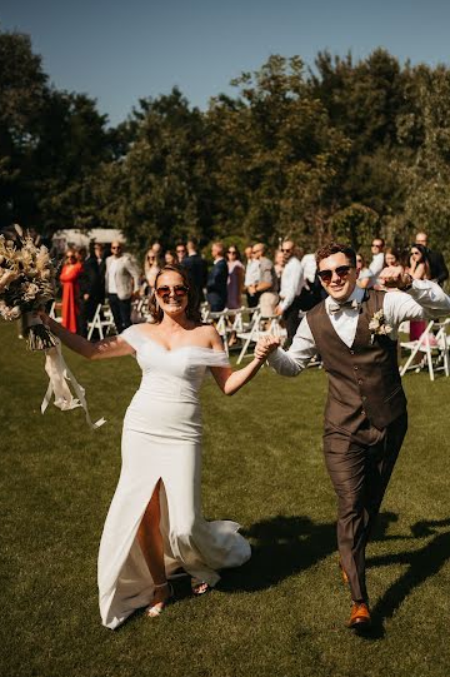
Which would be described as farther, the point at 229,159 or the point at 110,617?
the point at 229,159

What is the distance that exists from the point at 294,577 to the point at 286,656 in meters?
0.95

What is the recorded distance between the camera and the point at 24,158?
4059 centimetres

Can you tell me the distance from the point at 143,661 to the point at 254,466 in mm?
3498

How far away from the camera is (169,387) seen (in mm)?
4399

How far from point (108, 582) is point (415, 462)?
4125mm

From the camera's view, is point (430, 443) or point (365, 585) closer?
point (365, 585)

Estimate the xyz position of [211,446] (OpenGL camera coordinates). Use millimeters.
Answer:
(-159, -1298, -8008)

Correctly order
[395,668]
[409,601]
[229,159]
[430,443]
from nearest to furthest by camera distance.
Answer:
[395,668] < [409,601] < [430,443] < [229,159]

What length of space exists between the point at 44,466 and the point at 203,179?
128 ft

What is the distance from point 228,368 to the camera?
15.0 feet

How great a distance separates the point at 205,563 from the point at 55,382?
1769 millimetres

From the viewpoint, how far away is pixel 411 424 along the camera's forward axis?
869 centimetres

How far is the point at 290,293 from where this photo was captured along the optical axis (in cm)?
1242

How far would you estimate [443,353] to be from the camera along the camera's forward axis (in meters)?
12.1

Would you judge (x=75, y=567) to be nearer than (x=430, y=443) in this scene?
Yes

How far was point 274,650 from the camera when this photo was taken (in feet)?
13.1

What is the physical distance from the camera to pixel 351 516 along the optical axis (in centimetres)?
426

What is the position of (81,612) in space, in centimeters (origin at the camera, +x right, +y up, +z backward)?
(-96, -184, -443)

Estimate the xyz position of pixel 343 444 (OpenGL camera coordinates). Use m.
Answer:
(0.77, -0.69, -4.33)

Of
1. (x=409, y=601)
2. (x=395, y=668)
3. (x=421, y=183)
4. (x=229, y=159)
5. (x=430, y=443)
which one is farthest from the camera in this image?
(x=229, y=159)

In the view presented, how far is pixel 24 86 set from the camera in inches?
1585

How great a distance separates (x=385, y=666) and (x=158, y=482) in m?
1.75
